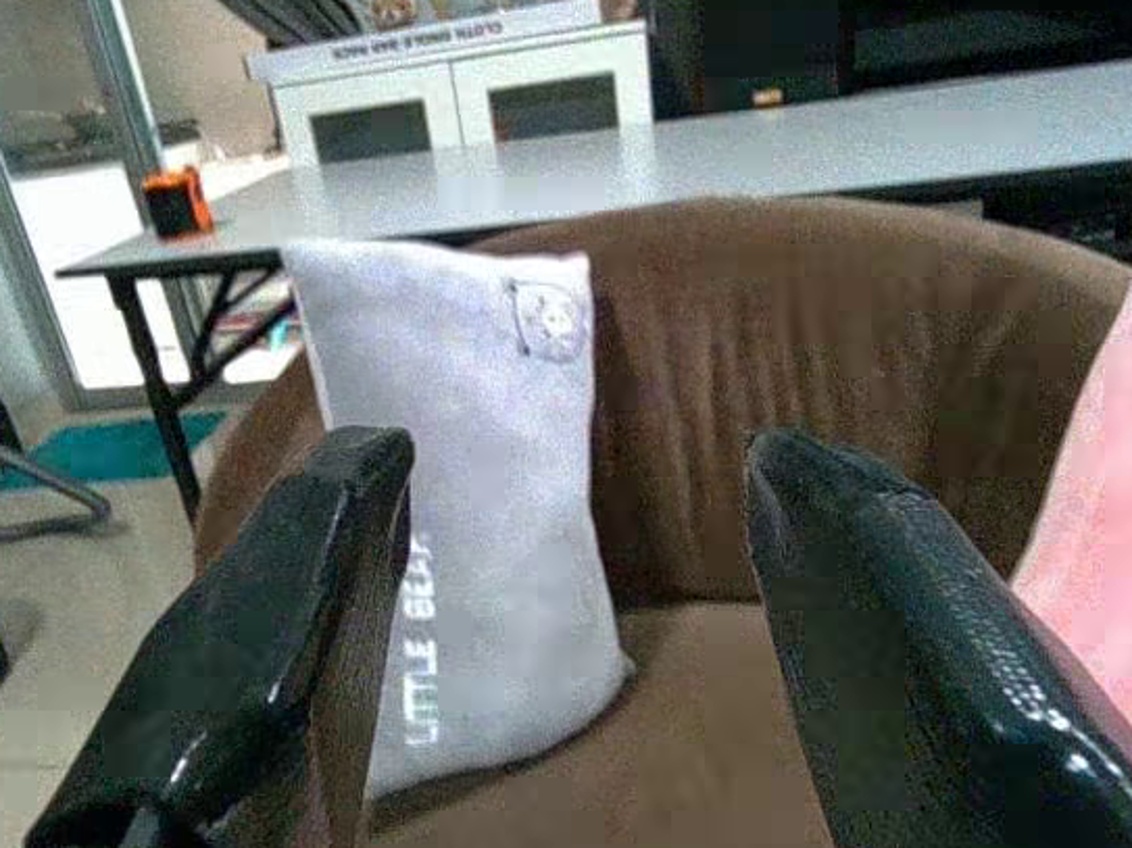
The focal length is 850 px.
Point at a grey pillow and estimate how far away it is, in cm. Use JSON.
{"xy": [463, 482], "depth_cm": 61.6}
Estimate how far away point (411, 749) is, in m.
0.597
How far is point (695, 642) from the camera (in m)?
0.762
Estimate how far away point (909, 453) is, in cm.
72.6
